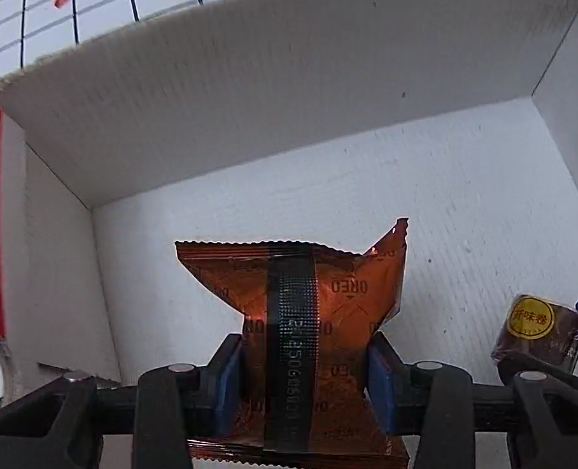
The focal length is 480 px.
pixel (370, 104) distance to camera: 9.3 in
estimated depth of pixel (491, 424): 3.5 in
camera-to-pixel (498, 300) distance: 8.8 in
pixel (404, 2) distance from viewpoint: 6.9 in
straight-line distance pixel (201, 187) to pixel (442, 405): 7.7 in
